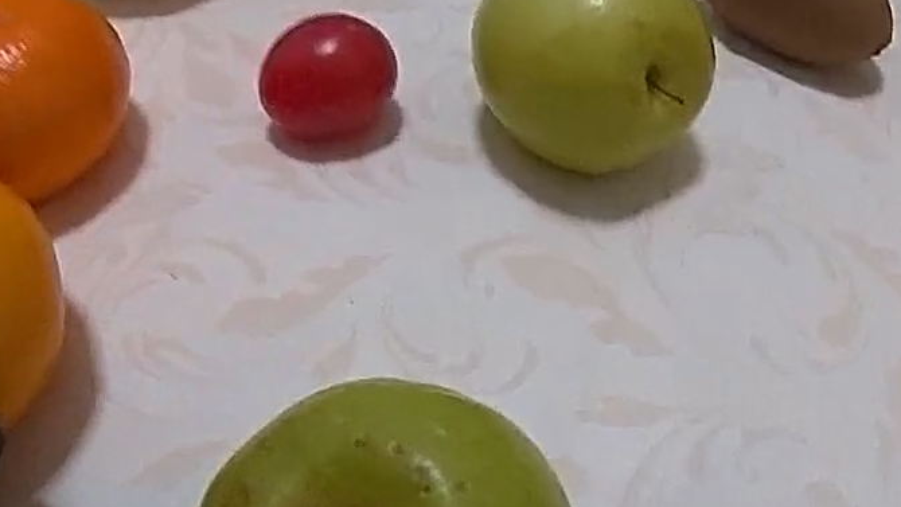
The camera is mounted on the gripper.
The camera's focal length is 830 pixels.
<question>For someone opposite the camera, to bring the red cherry tomato at [326, 81] closer to the orange at [20, 75], should I say move it to your right or left? Format: JSON</question>
<answer>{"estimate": "right"}</answer>
<question>If this image were shown on a transparent display and viewed from its back, is the red cherry tomato at [326, 81] to the left or right of the orange at [20, 75]? Format: JSON</question>
<answer>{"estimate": "left"}</answer>
